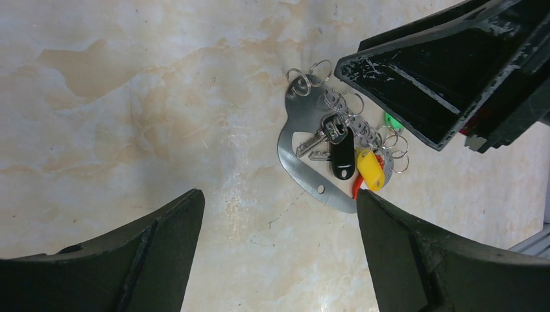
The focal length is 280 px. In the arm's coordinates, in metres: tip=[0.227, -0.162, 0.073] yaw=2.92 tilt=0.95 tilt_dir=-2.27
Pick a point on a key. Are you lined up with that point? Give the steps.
Key: pixel (333, 131)
Where the gripper would land if it went straight down: (232, 178)
Error right in the image ≈ 0.089 m
Error up in the image ≈ 0.034 m
Image right, in the arm's axes = (cos(yaw), sin(yaw)) = (cos(2.92), sin(2.92)) = (-0.976, 0.220)
Image up, in the arm's axes = (-sin(yaw), cos(yaw)) = (-0.220, -0.976)
Move = error right × image right + error up × image up = 0.089 × (-0.976, 0.220) + 0.034 × (-0.220, -0.976) = (-0.094, -0.014) m
New position = tip + move = (0.227, -0.162) + (-0.094, -0.014) = (0.133, -0.176) m
Length of the move = √((-0.094)² + (-0.014)²) = 0.095 m
Lined up (within 0.02 m)? 0.095 ≥ 0.02, so no
